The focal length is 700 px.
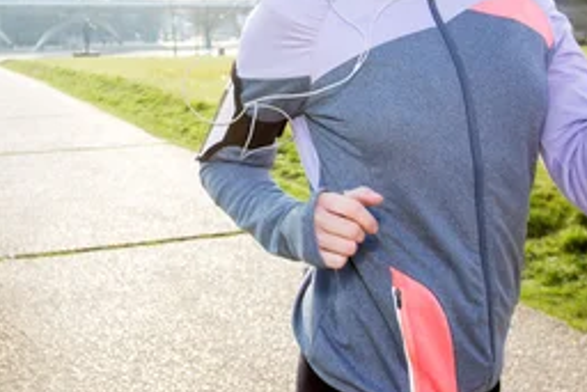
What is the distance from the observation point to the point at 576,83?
1492 millimetres

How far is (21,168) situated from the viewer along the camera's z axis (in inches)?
337

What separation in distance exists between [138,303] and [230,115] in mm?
3172

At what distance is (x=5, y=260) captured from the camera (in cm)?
520

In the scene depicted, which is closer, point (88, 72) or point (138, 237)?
point (138, 237)

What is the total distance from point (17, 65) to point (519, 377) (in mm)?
42166

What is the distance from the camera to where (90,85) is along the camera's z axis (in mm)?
20782

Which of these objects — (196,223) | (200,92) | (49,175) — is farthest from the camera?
(200,92)

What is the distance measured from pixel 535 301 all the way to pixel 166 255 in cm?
253

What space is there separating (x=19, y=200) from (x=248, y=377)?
4348mm

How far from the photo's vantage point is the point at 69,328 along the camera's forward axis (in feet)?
13.3

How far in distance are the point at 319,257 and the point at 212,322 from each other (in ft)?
9.75

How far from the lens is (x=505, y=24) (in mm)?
1450

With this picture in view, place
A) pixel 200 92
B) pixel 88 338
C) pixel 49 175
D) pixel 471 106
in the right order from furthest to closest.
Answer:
1. pixel 200 92
2. pixel 49 175
3. pixel 88 338
4. pixel 471 106

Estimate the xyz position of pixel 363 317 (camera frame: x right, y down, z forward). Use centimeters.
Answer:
(13, 23, 143)

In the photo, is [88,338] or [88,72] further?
[88,72]

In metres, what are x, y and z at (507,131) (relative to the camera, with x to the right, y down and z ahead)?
(0.41, -0.13, 1.40)

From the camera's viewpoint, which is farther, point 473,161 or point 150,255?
point 150,255

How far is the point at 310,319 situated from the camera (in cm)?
155

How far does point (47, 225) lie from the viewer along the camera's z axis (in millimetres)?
6108

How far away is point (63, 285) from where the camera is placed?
473cm

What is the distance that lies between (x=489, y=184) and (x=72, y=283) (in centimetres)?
392

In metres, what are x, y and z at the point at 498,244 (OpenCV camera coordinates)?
(0.39, 0.09, 1.44)
